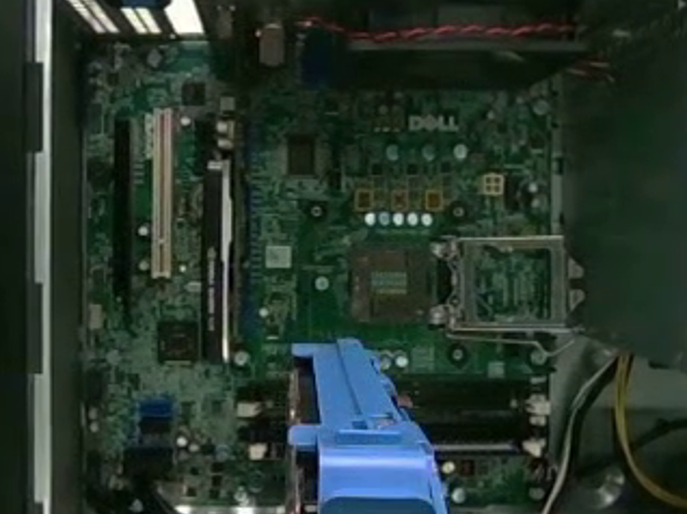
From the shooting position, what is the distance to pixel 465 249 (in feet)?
1.470

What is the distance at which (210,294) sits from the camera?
1.231 feet

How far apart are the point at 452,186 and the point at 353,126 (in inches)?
2.40

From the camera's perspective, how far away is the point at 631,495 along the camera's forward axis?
46.8 cm

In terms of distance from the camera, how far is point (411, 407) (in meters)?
0.450

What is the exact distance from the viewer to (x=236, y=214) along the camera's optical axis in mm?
379

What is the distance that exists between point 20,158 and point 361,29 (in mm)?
129

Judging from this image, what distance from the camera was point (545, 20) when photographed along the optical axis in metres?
0.311

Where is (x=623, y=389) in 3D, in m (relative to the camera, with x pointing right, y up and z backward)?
(0.141, -0.067, -0.442)

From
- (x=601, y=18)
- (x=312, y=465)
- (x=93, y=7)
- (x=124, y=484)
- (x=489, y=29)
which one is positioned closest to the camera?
(x=312, y=465)

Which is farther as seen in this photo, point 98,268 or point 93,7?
point 98,268

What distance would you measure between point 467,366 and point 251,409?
115mm

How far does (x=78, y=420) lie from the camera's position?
1.415ft

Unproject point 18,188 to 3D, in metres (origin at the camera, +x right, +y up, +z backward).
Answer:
(-0.109, 0.023, -0.283)

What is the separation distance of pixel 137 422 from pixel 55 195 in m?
0.172

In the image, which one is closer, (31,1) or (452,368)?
(31,1)

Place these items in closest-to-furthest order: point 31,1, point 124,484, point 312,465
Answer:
point 312,465 → point 31,1 → point 124,484

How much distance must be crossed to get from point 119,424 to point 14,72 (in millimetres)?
219

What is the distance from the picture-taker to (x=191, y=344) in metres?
0.443

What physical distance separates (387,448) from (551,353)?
333 millimetres

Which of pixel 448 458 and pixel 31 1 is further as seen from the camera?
pixel 448 458

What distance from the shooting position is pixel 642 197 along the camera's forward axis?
1.193 feet

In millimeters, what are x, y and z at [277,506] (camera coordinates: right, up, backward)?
(-35, -130, -450)
